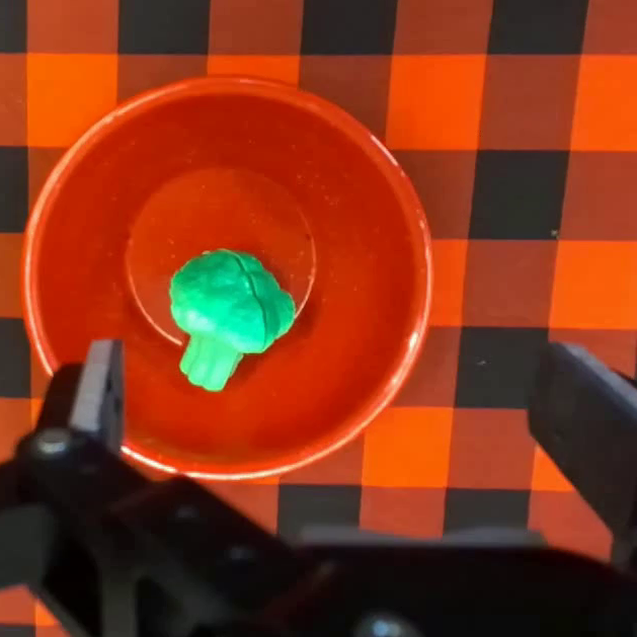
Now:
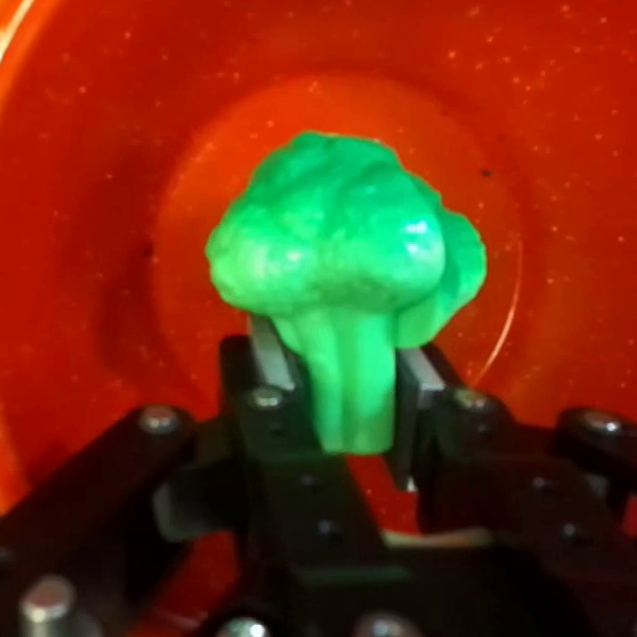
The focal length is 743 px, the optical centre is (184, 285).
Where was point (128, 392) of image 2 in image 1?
[85, 319]
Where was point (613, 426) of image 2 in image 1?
on the gripper
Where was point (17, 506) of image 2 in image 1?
on the gripper
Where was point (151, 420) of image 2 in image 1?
on the gripper
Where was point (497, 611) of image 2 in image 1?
on the gripper
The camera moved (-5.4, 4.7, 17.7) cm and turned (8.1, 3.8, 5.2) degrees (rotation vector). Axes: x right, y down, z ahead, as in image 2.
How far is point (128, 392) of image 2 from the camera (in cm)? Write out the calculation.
Same point in image 1: (85, 319)
Lens distortion: small
Without the rotation = (85, 319) rotated by (-8.1, -3.8, -5.2) degrees = (41, 438)
Disparity in x = 41 − 128 = -87 px
Pixels from centre = 41 − 184 = -143 px
Depth = (focal length × move right − pixels from centre × move ahead) / disparity = (743 × (-5.4) − (-143) × 17.7) / (-87) = (-4012.2 − (-2531.1)) / (-87) = -1481.1 / (-87) = 17.0 cm
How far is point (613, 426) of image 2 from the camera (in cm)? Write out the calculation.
Same point in image 1: it moves with the camera, so can't triangulate
Estimated depth ≈ 11.9 cm
